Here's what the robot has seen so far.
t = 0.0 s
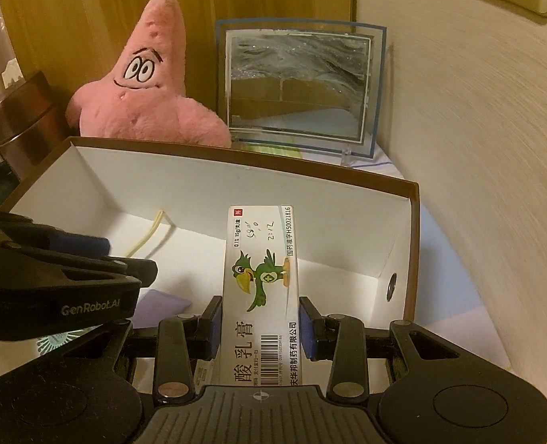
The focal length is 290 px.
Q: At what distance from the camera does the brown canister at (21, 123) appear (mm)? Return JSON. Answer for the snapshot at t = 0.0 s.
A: {"result_mm": 263}
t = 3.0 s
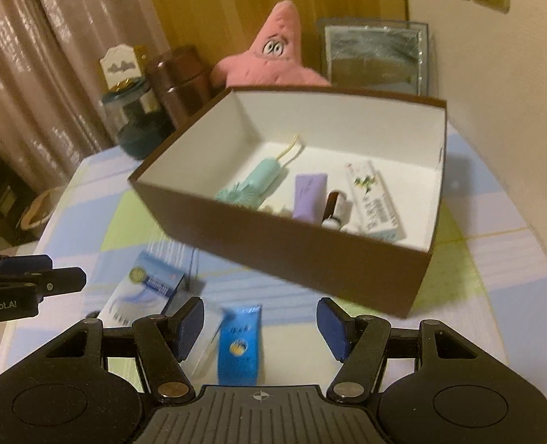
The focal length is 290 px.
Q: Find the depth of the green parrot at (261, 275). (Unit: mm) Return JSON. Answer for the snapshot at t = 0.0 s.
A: {"result_mm": 137}
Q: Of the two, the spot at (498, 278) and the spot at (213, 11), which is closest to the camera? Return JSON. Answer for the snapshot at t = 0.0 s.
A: {"result": "spot at (498, 278)"}
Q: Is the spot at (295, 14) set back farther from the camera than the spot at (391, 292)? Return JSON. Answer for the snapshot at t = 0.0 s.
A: {"result": true}
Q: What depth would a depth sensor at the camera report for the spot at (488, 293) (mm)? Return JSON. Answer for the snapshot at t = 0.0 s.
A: {"result_mm": 234}
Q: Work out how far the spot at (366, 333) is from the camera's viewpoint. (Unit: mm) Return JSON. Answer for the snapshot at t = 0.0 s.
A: {"result_mm": 88}
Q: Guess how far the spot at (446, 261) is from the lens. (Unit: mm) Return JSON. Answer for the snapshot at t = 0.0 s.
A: {"result_mm": 274}
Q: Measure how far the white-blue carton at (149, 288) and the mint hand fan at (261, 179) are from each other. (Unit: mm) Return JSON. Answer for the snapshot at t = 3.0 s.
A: {"result_mm": 215}
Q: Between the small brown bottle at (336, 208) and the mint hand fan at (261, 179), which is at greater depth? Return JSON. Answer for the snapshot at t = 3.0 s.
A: {"result": "mint hand fan"}
